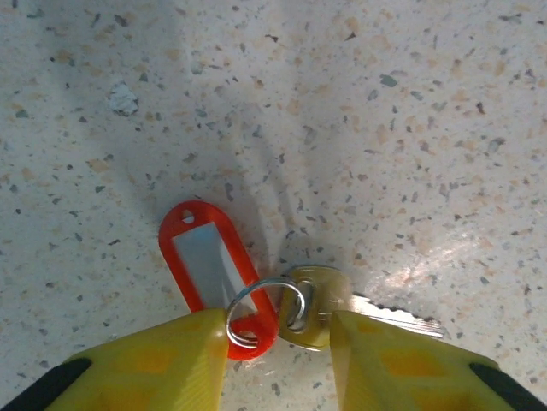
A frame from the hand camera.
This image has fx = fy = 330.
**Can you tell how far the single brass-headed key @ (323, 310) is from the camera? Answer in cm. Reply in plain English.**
The depth of the single brass-headed key @ (323, 310) is 9.8 cm.

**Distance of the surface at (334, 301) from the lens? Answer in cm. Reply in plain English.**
The z-distance from the camera to the surface at (334, 301) is 9.9 cm.

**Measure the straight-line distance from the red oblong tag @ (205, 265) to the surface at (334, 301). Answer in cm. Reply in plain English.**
The actual distance between the red oblong tag @ (205, 265) and the surface at (334, 301) is close to 3.9 cm.

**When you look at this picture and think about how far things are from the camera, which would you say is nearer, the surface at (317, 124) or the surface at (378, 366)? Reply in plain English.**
Of the surface at (317, 124) and the surface at (378, 366), the one in front from the camera's view is the surface at (378, 366).

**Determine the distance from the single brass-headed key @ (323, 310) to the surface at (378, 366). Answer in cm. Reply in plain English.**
Measured in 3D, the distance from the single brass-headed key @ (323, 310) to the surface at (378, 366) is 3.6 cm.

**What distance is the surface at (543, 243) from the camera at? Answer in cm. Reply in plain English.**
The distance from the camera to the surface at (543, 243) is 10.4 cm.

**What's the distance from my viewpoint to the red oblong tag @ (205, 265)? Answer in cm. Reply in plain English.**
Seen from the camera, the red oblong tag @ (205, 265) lies at a depth of 9.3 cm.

